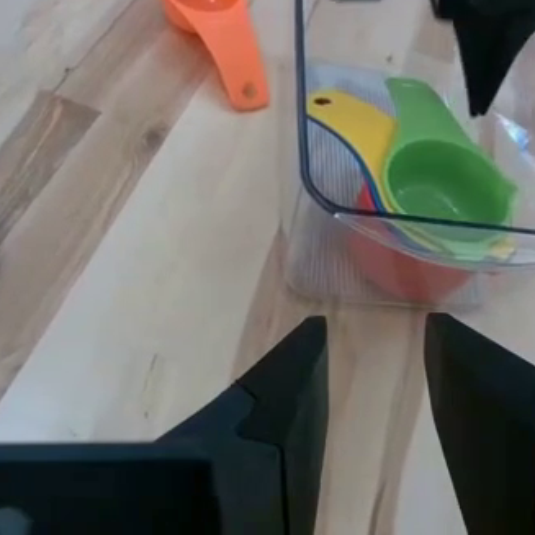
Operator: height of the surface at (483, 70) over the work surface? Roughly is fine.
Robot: 9 cm
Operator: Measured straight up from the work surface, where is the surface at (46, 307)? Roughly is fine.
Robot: 0 cm
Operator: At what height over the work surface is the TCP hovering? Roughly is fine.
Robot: 17 cm
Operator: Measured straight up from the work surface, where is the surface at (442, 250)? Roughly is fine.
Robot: 7 cm
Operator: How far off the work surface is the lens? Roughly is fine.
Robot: 27 cm
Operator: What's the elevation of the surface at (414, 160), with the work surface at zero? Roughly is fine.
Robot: 6 cm
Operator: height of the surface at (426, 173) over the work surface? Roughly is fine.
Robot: 5 cm
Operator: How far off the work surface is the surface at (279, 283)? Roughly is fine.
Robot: 0 cm
